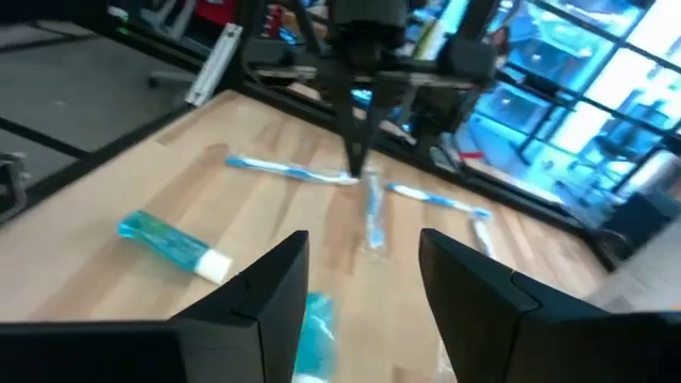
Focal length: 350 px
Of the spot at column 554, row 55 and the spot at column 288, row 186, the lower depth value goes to the spot at column 288, row 186.
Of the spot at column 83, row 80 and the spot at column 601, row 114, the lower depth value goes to the spot at column 83, row 80.
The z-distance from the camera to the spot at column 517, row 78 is 4.09 metres.
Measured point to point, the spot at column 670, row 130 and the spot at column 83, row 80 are 5.40 metres apart.
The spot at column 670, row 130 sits 3.74 metres from the camera.
